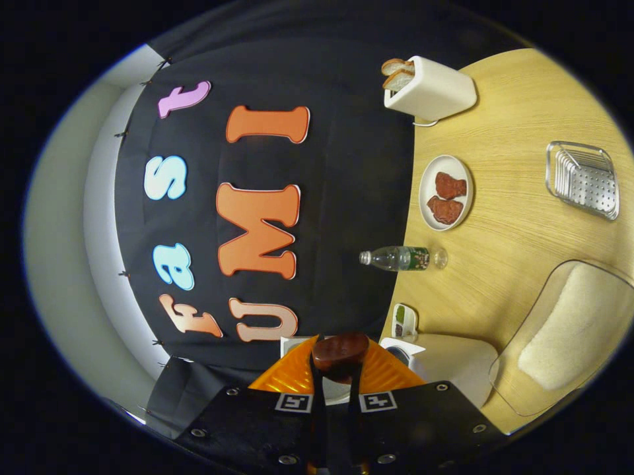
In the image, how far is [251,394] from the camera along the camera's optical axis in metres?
0.060

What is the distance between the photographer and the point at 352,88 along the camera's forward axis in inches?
22.98

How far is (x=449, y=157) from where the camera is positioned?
15.20 inches

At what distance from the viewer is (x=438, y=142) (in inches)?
17.75

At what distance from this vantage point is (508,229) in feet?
0.829

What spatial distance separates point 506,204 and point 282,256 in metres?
0.691

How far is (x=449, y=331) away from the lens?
0.393 m

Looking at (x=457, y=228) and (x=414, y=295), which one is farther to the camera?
(x=414, y=295)

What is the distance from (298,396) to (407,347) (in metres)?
0.320

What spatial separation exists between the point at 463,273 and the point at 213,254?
81.5cm

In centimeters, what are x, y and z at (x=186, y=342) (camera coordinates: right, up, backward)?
(-75.2, -65.4, -87.5)

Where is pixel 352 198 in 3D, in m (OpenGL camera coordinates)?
(0.122, 0.153, -0.704)

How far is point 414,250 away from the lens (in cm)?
44.4

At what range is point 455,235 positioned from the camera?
419mm

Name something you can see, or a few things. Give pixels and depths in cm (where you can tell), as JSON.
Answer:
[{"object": "rice cooker", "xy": [450, 360]}, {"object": "small dish", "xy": [405, 320], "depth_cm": 60.2}, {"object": "metal chopstick holder", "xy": [582, 177]}, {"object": "wooden spoon", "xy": [340, 350], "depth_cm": 9.3}]

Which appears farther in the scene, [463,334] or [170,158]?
[170,158]

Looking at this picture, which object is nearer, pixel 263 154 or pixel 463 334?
pixel 463 334

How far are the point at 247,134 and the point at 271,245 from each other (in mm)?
462
